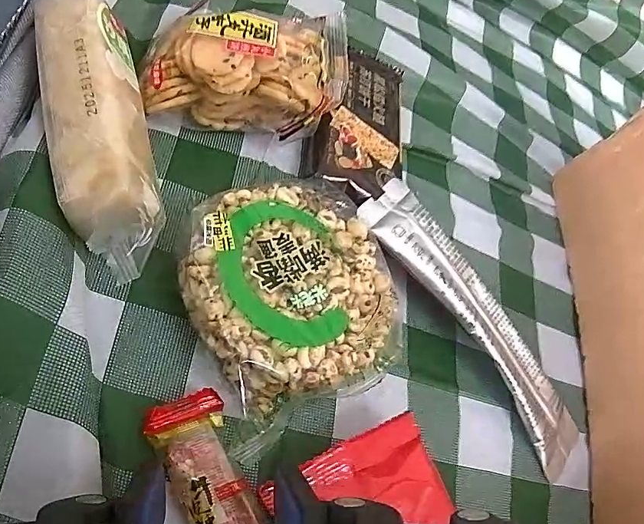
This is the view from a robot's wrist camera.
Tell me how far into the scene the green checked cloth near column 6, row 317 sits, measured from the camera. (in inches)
Maybe 5.7 in.
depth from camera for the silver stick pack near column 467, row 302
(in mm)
Roughly 249 mm from the viewpoint.
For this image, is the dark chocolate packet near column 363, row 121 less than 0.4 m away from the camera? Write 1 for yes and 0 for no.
1
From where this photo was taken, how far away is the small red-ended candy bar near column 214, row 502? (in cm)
15.9 cm, roughly.
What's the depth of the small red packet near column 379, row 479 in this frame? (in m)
The camera is 0.185 m from the small red packet near column 379, row 479.
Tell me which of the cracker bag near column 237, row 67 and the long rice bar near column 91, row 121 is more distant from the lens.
The cracker bag is the farther one.
